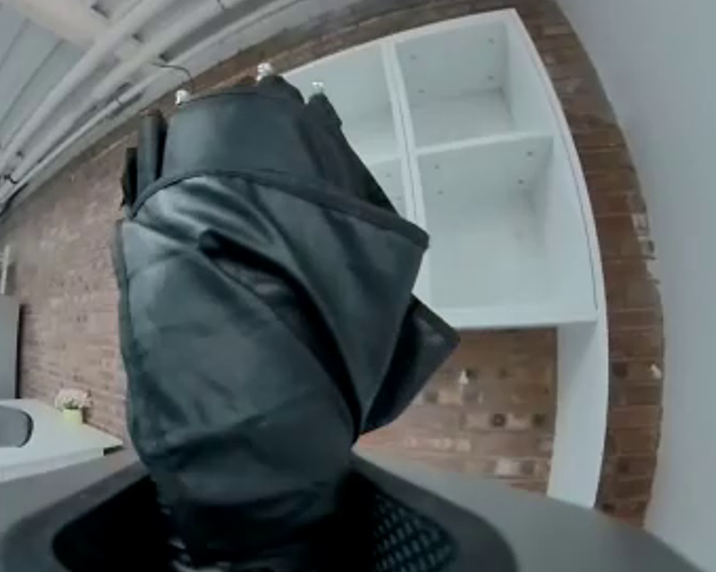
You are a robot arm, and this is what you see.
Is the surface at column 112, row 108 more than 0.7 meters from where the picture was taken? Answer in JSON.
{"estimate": true}
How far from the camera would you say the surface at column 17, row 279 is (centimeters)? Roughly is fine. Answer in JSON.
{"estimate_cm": 166}
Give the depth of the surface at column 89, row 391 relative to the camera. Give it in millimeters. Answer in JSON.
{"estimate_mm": 1203}
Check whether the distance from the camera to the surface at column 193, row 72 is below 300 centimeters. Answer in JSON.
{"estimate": true}
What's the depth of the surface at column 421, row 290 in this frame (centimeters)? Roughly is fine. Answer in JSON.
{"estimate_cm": 58}
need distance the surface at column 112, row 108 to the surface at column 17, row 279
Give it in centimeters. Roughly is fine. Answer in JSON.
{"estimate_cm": 179}
